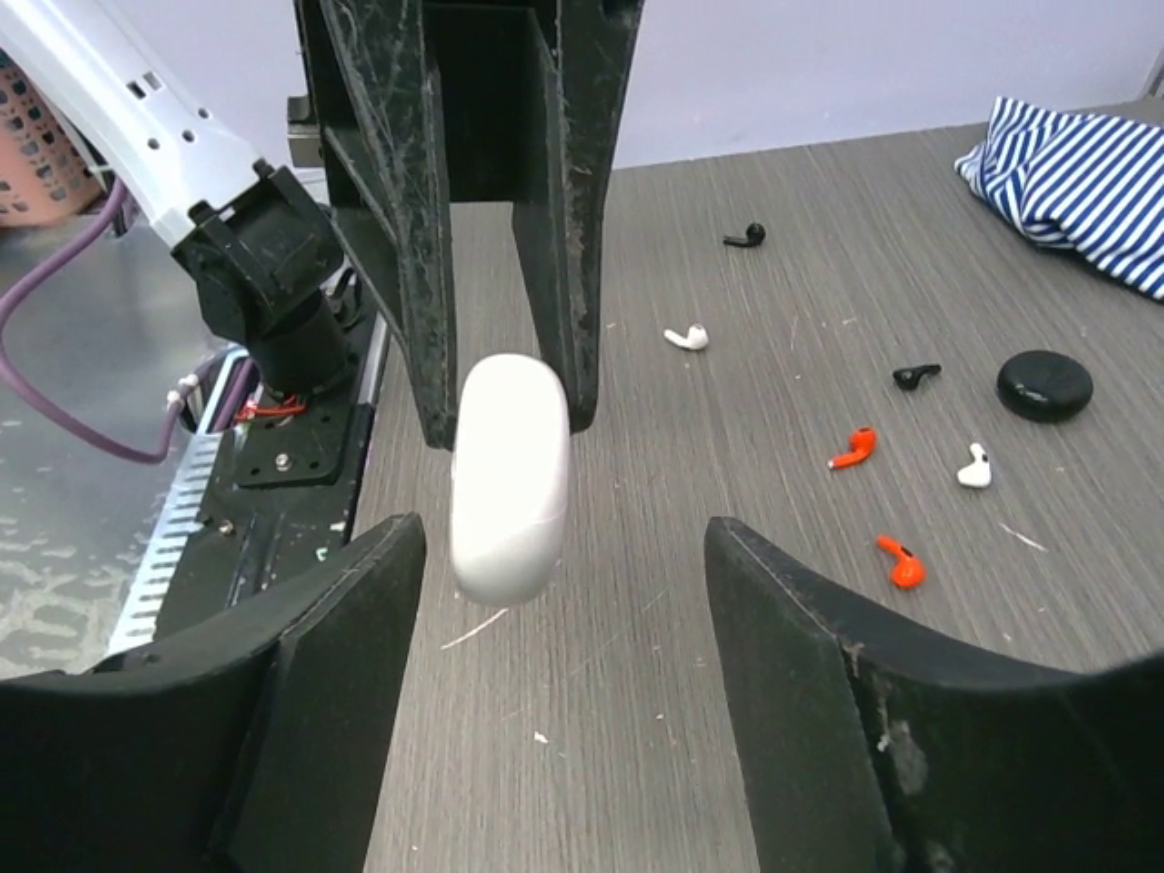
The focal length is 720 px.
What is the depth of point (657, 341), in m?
0.505
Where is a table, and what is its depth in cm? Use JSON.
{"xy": [637, 692], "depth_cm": 34.7}
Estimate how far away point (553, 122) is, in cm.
13.3
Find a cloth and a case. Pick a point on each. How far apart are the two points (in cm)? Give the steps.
Cloth: at (1073, 164), depth ≈ 52.4 cm
Case: at (510, 477), depth ≈ 12.1 cm
Gap across the image ≈ 43.8 cm
Depth gap = 52.4 - 12.1 = 40.3 cm
Total distance = √(gap across the image² + depth gap²) = √(43.8² + 40.3²) = 59.5 cm
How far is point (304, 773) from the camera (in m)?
0.088
